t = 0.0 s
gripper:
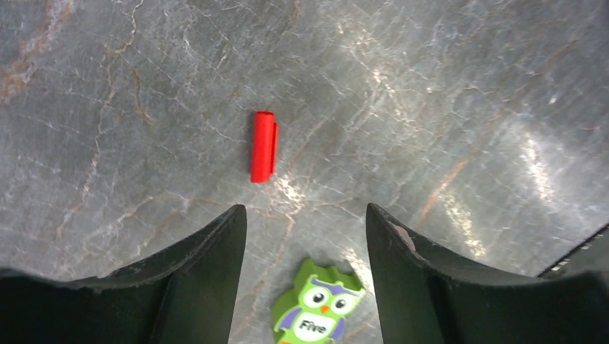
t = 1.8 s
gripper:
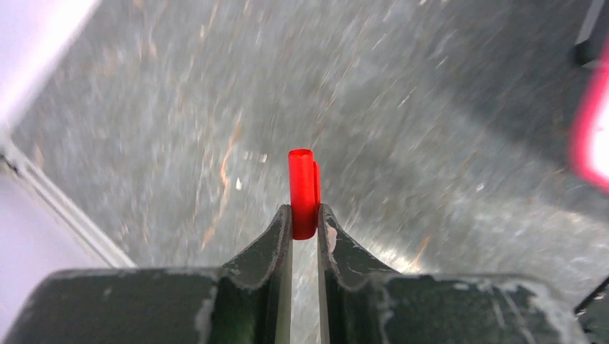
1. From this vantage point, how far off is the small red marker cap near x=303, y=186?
5.3 in
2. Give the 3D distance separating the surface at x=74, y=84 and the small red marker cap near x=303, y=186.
18.6 in
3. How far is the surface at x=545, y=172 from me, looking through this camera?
13.4 in
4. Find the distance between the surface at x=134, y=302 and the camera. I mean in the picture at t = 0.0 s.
2.4 in
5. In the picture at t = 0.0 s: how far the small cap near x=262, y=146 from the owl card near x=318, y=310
4.9 in
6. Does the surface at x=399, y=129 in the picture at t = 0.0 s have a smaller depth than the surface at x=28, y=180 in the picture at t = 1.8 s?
yes
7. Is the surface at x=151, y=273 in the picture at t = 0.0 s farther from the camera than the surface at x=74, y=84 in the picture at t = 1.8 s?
no
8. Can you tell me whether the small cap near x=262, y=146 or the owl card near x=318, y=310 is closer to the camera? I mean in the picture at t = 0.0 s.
the small cap
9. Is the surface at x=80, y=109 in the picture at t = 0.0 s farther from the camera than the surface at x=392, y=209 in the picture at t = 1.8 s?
no
